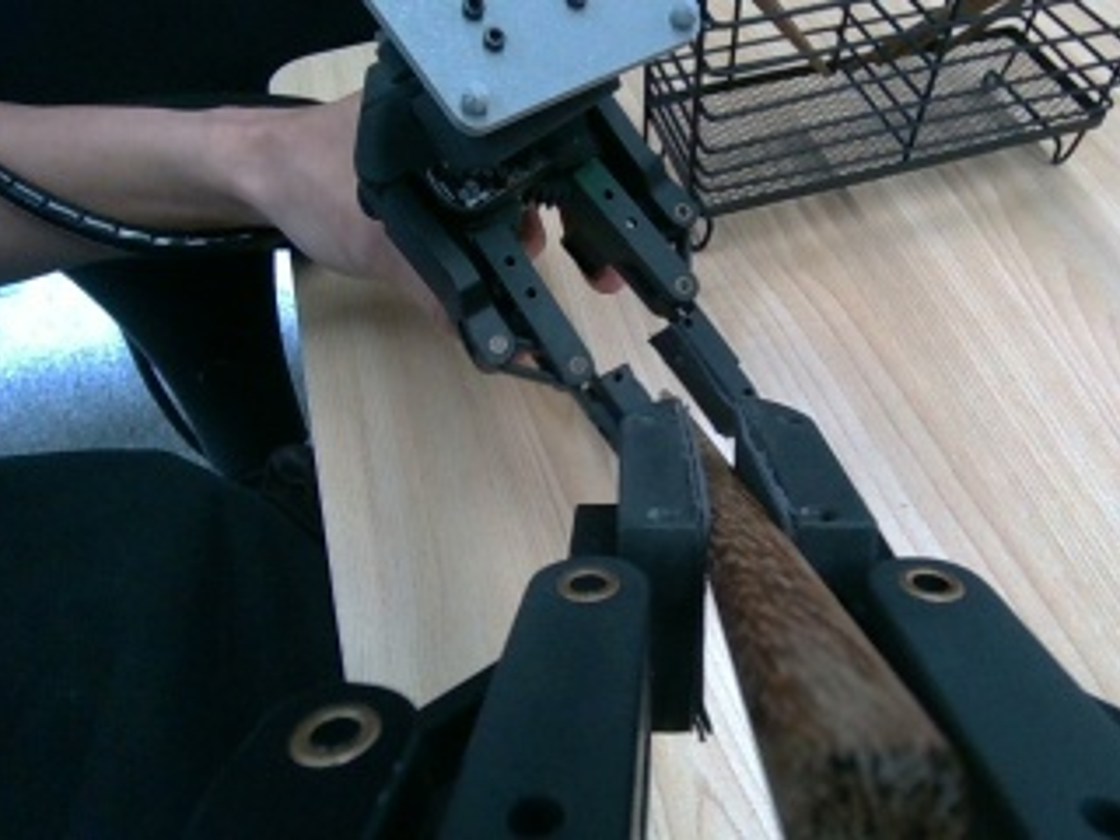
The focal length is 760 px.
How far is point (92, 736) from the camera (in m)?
0.254
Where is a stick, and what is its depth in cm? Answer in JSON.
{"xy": [862, 768], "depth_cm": 5.3}
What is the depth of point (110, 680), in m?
0.266
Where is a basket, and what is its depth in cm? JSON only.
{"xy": [817, 96], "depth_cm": 40.4}
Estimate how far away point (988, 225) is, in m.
0.357
